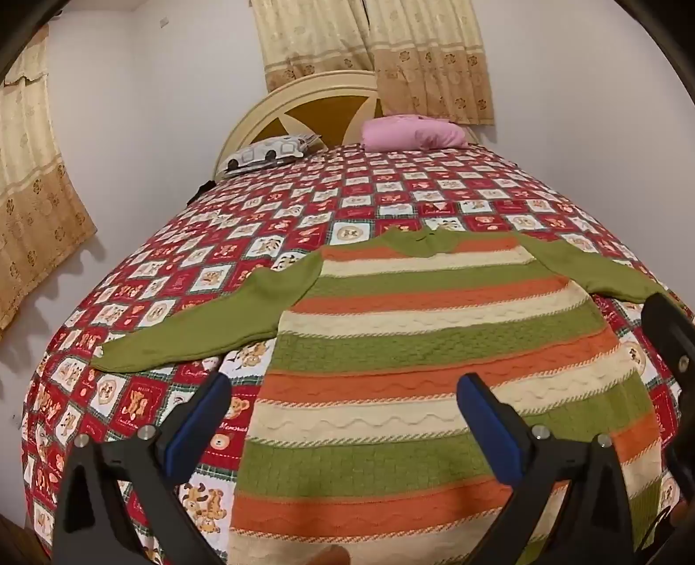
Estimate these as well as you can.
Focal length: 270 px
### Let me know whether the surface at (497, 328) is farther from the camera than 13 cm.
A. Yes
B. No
A

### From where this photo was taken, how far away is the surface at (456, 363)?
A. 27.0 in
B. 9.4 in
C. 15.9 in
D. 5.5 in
B

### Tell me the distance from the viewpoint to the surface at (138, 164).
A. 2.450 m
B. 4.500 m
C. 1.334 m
C

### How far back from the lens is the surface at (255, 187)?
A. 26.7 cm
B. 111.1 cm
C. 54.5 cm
B

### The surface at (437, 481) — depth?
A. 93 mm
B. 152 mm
B

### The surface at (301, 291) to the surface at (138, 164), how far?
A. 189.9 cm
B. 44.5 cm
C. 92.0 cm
A

